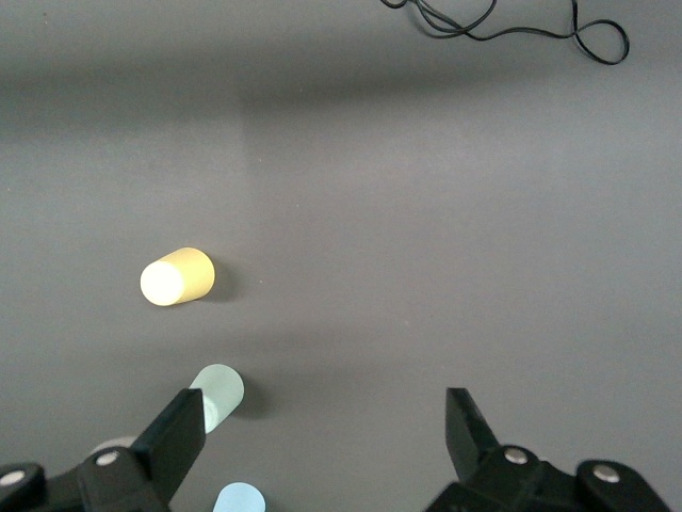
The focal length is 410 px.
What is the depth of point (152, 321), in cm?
61.2
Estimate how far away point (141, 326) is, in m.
0.613
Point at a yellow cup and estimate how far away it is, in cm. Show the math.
Position in the image: (178, 277)
Edge pixels: (142, 289), (212, 266)
Apparent span = sqrt((212 - 142)^2 + (289 - 266)^2) = 74 px
Actual span: about 10.0 cm
Distance = focal length * actual span / apparent span = 410 * 10.0 / 74 = 55.4 cm
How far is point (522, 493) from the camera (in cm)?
9.1
